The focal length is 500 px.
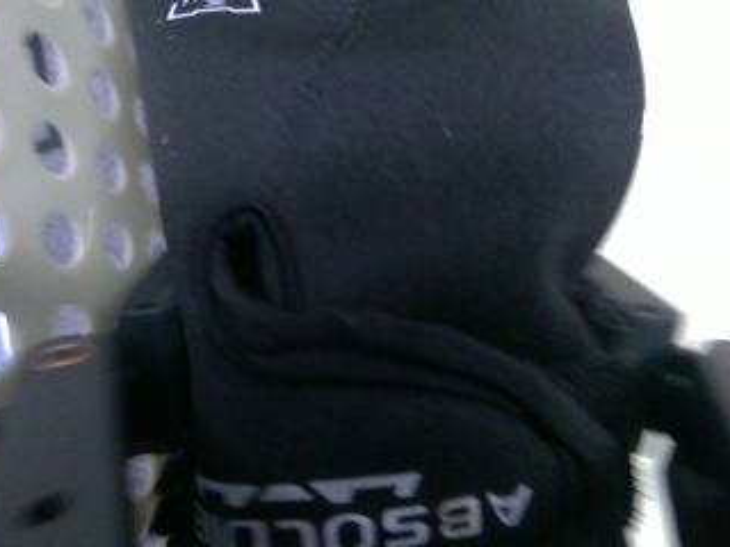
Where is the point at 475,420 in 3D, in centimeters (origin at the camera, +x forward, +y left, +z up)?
(7.3, -1.6, -2.2)

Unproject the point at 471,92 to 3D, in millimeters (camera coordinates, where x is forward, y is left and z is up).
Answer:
(78, -16, 28)

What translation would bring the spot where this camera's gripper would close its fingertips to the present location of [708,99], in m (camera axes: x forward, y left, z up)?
(0.009, -0.077, 0.043)

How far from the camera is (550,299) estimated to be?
0.253 feet

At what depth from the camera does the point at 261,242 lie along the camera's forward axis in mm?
74

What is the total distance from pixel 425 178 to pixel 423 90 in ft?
0.047

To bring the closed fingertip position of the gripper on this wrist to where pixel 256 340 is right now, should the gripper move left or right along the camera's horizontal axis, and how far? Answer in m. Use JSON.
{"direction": "left", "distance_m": 0.021}

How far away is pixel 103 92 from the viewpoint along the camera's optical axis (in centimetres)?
9.2

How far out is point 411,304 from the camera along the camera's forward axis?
2.93 inches

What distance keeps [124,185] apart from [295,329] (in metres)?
0.050

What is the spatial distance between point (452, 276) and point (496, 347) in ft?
0.041

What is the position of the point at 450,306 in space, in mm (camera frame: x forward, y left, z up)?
(75, -13, -5)

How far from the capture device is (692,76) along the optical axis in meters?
0.120

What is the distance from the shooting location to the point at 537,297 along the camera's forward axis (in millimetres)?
77

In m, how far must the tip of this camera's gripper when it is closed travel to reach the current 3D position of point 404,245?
0.038

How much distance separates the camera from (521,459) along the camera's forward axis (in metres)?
0.073

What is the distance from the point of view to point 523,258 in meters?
0.077

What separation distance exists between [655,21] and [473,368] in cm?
10.2

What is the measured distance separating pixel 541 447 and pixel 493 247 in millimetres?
31

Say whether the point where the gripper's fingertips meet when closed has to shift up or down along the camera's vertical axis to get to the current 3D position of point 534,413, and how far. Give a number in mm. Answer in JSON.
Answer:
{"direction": "down", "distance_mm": 19}

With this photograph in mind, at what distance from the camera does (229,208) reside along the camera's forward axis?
7.4 centimetres

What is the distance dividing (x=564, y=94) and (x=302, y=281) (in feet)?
0.167
